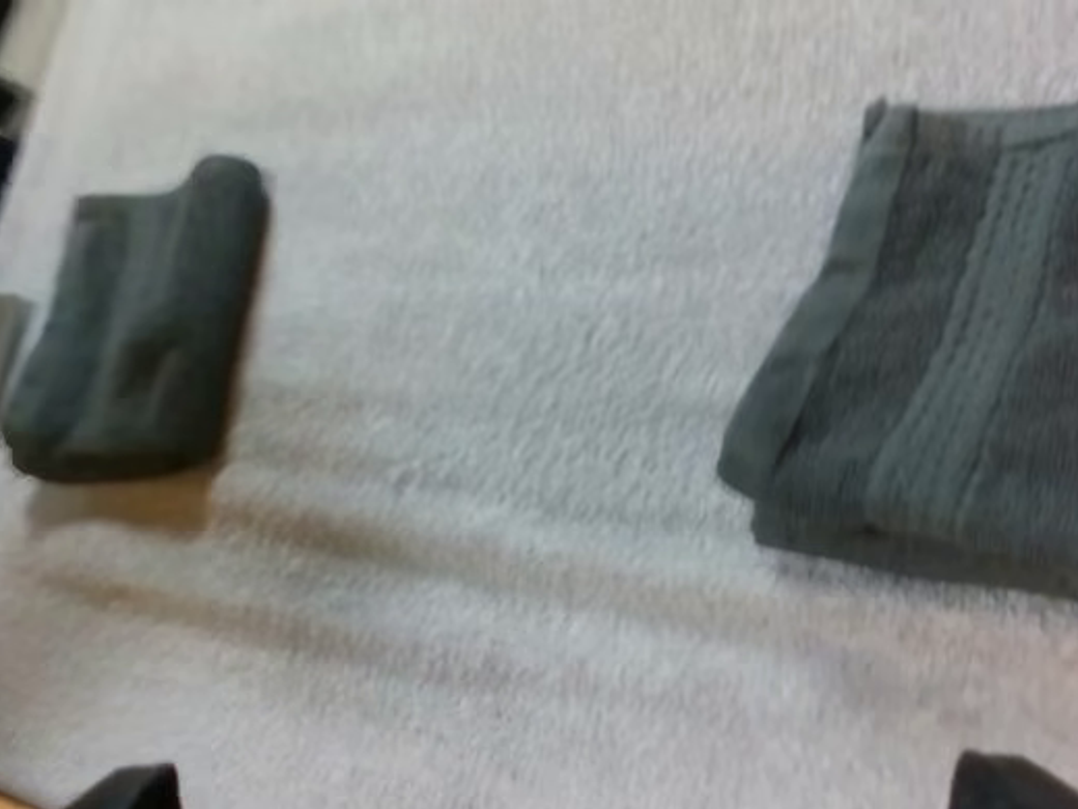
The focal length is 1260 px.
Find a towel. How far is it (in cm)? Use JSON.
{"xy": [935, 424], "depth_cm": 36.5}
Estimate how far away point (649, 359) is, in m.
0.464
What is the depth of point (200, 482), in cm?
61.2
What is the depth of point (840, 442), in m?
0.380
